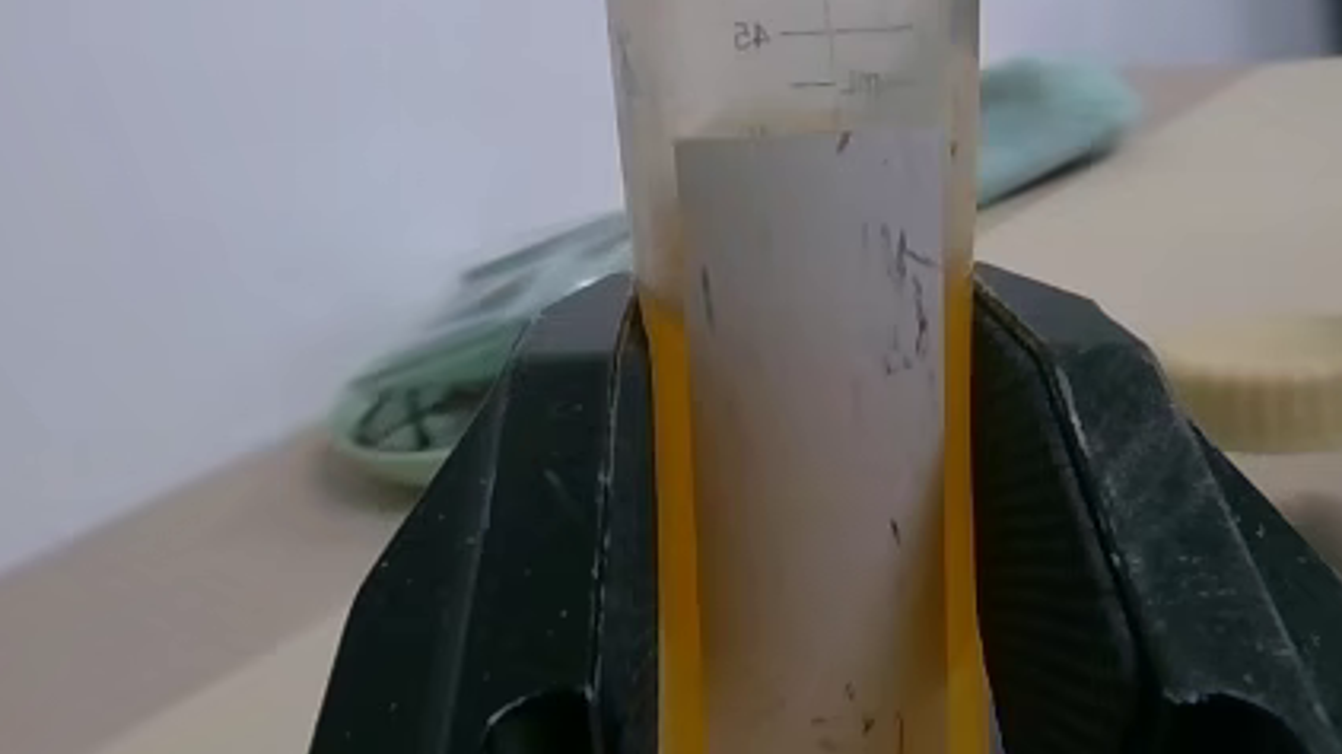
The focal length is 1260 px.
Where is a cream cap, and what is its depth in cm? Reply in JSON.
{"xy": [1279, 380], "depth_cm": 16.9}
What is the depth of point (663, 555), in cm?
8.9
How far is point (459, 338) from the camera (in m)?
0.529
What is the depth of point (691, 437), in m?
0.087
